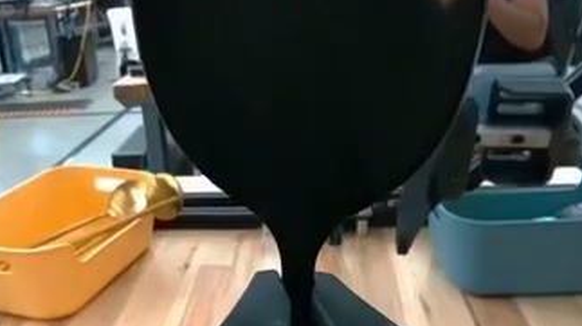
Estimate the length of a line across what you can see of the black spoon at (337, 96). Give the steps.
Actual size ≈ 4.8 cm
Edge pixels: (154, 96), (460, 96)
Size in pixels = 460 − 154 = 306 px
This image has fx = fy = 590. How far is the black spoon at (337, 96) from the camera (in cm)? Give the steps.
Depth = focal length × actual size ÷ size in pixels = 590 × 4.8 ÷ 306 = 9.3 cm
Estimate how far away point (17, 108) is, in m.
5.17
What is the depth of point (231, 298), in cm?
55.2
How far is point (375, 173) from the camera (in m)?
0.10
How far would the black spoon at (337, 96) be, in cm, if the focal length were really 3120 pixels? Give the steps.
Depth = focal length × actual size ÷ size in pixels = 3120 × 4.8 ÷ 306 = 48.9 cm
